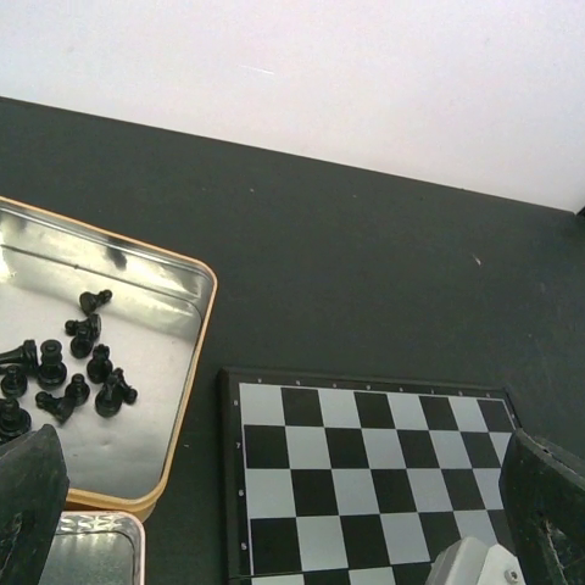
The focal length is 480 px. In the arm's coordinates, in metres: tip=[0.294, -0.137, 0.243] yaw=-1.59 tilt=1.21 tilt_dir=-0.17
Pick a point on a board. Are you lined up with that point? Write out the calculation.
Board: pixel (355, 478)
Spot straight below the gripper: below the image
Offset right in the image ≈ 0.135 m
Offset up in the image ≈ 0.093 m
Image right, in the arm's axes = (cos(yaw), sin(yaw)) = (cos(-1.59), sin(-1.59)) = (-0.019, -1.000)
Image up, in the arm's axes = (-sin(yaw), cos(yaw)) = (1.000, -0.019)
Move = offset right · image right + offset up · image up = 0.135 · (-0.019, -1.000) + 0.093 · (1.000, -0.019) = (0.090, -0.137) m
Goal = tip + move = (0.294, -0.137) + (0.090, -0.137) = (0.384, -0.274) m
Distance to move = √(0.090² + (-0.137)²) = 0.164 m
Lined up (within 0.02 m)? 0.164 ≥ 0.02, so no
